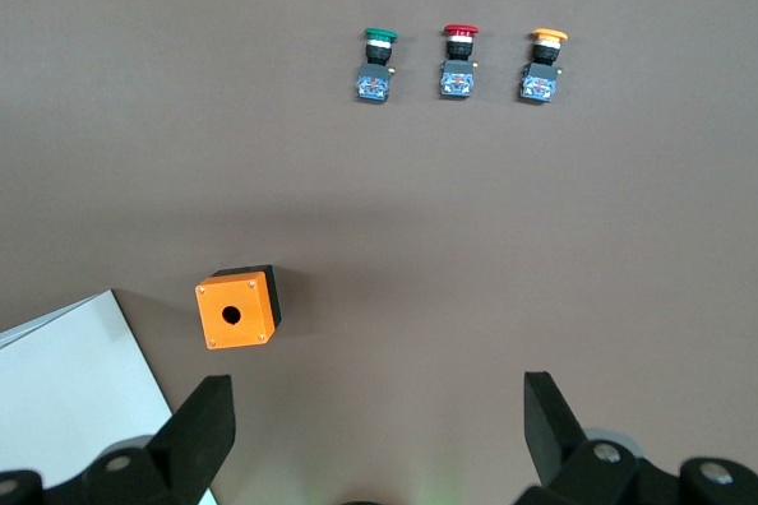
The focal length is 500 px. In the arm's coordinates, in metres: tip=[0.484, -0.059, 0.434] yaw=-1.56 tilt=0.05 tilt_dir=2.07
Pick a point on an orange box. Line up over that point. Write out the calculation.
Orange box: pixel (239, 309)
Where the gripper would land: (415, 200)
Offset right in the image ≈ -0.200 m
Offset up in the image ≈ -0.116 m
Image right, in the arm's axes = (cos(yaw), sin(yaw)) = (cos(-1.56), sin(-1.56)) = (0.011, -1.000)
Image up, in the arm's axes = (-sin(yaw), cos(yaw)) = (1.000, 0.011)
Move = offset right × image right + offset up × image up = -0.200 × (0.011, -1.000) + (-0.116) × (1.000, 0.011) = (-0.118, 0.199) m
New position = tip + move = (0.484, -0.059) + (-0.118, 0.199) = (0.366, 0.140) m
Length of the move = √((-0.118)² + 0.199²) = 0.231 m
Lined up already (within 0.02 m)? 0.231 ≥ 0.02, so no
